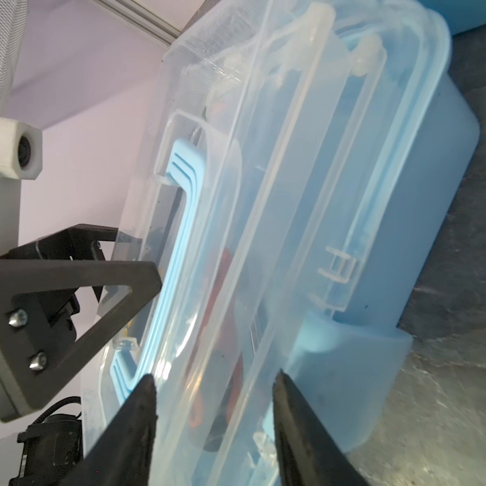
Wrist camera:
Tool tip up/down in camera frame to the lid ... up
forward TCP travel left to the lid (cm) ... 3
